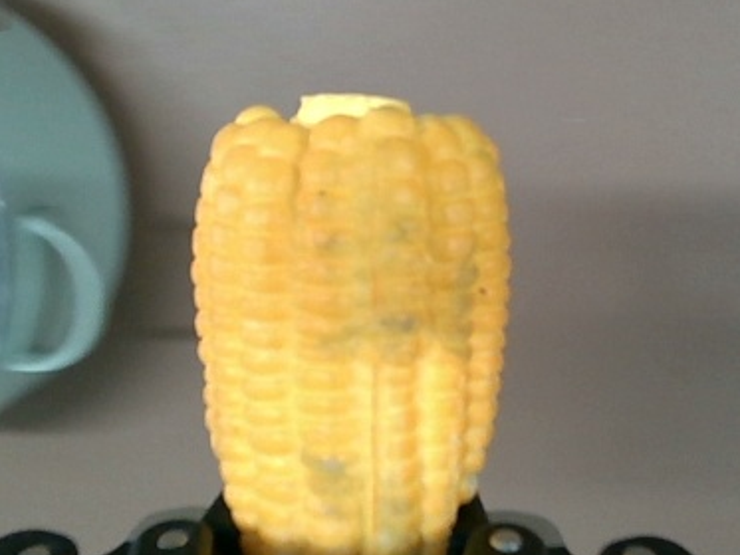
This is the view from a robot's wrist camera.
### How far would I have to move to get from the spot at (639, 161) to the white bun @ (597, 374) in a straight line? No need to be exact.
no white bun in this image

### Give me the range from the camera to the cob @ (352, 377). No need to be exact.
approx. 11 cm

